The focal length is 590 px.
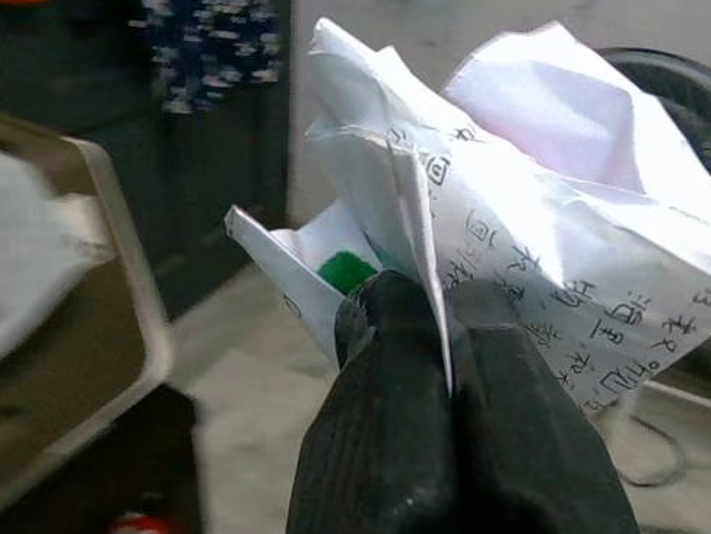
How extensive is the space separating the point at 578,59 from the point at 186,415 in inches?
22.24

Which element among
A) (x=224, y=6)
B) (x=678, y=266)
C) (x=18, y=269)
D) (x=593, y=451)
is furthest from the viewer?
(x=224, y=6)

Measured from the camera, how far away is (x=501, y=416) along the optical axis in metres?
0.06

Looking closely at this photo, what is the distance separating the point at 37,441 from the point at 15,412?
0.03 metres

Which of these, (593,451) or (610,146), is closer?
(593,451)

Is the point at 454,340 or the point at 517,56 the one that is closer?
the point at 454,340

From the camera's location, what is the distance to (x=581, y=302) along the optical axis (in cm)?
9.3

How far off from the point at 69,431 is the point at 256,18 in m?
0.92

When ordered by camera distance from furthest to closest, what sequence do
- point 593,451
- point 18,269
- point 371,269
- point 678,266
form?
point 18,269
point 371,269
point 678,266
point 593,451

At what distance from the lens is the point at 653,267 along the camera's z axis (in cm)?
8.7

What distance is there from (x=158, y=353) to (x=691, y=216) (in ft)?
1.59

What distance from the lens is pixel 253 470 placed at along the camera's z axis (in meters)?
0.99

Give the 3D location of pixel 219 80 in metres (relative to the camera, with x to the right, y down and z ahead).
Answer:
(-0.248, -0.339, 1.097)

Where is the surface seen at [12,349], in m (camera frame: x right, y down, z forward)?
(-0.218, 0.053, 0.385)

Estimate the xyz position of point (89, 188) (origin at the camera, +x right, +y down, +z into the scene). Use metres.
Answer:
(-0.198, -0.058, 0.452)

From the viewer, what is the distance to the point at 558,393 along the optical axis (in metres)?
0.06

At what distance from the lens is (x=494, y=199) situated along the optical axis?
0.302ft

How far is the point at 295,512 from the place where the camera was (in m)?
0.06

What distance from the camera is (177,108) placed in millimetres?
1011

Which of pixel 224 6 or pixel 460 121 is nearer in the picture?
pixel 460 121

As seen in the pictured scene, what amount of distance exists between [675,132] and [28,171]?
414 mm

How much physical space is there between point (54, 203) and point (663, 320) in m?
0.42

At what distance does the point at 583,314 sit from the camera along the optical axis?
9.4 cm
